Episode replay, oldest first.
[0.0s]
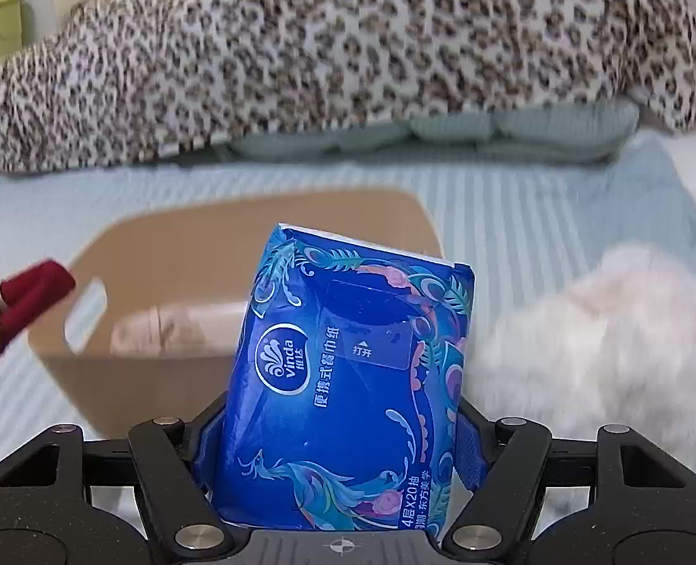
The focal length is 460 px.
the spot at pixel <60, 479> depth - 2.6 in
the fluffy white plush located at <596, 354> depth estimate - 9.8 in
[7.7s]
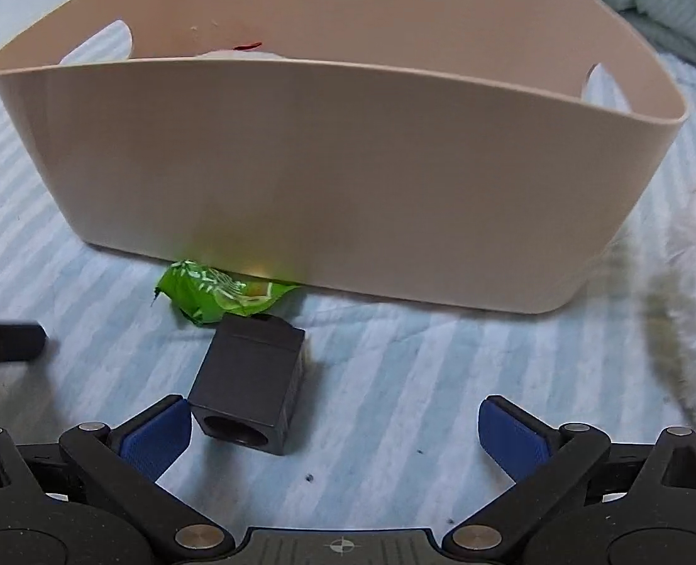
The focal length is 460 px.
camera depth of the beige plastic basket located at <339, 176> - 5.9 in
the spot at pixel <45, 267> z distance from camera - 8.4 in
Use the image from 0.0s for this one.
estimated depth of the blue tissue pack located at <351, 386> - 4.4 in
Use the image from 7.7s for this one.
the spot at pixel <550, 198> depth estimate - 5.6 in
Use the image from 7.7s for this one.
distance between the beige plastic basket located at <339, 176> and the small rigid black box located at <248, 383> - 2.9 in
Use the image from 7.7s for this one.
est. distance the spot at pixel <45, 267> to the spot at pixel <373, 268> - 6.8 in
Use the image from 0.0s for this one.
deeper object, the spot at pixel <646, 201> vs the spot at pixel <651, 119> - the spot at pixel <651, 119>
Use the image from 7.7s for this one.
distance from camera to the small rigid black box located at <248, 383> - 5.9 in
